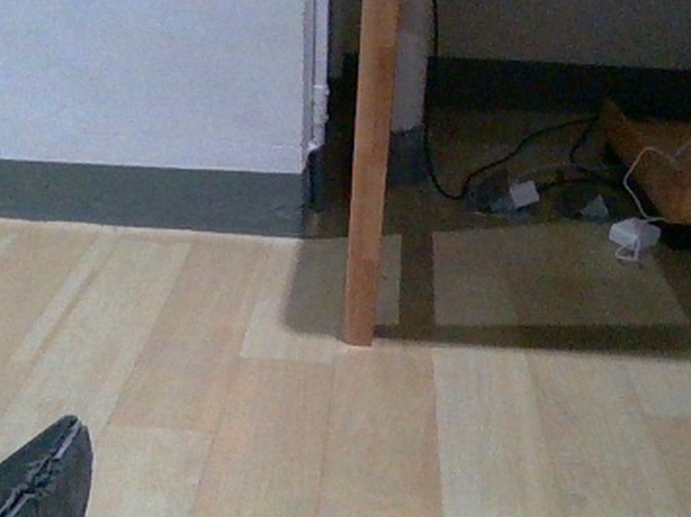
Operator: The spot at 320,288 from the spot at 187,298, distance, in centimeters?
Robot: approx. 18.8 centimeters
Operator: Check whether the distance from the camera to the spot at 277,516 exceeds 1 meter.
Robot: no
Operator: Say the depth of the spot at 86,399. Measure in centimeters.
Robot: approx. 88.7 centimeters
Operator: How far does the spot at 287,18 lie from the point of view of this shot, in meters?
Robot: approx. 1.032 meters
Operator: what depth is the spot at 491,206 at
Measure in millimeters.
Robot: approx. 1364 millimeters
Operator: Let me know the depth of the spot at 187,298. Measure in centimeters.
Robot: approx. 108.1 centimeters
